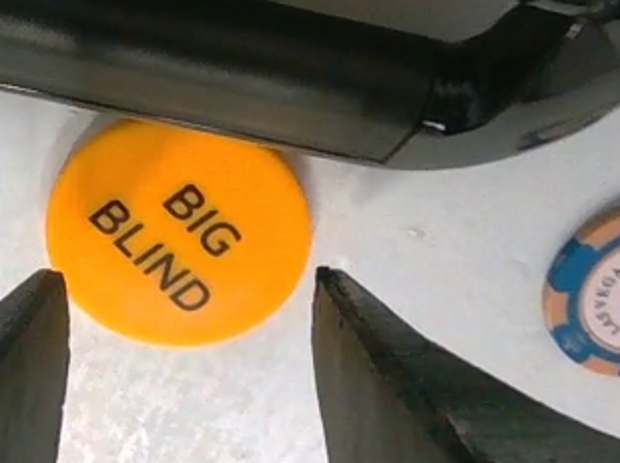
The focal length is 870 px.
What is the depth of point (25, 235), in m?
0.163
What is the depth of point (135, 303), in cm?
15.6
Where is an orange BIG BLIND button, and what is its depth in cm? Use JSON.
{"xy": [175, 203], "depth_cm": 15.0}
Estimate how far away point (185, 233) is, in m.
0.152
